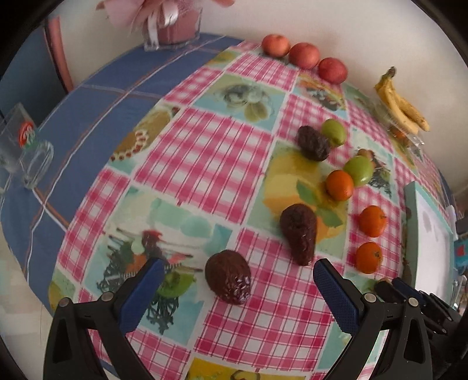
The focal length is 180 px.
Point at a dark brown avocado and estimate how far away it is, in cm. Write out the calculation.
Position in the image: (228, 276)
Opposite edges: (204, 277), (251, 277)
Apparent span = 251 - 204 = 47 px
Real span ≈ 3.4 cm
Distance from the camera = focal length · real span / apparent span = 180 · 3.4 / 47 = 13.0 cm
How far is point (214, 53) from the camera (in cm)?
28.7
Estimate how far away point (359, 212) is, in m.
0.193
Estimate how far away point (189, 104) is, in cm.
21.2
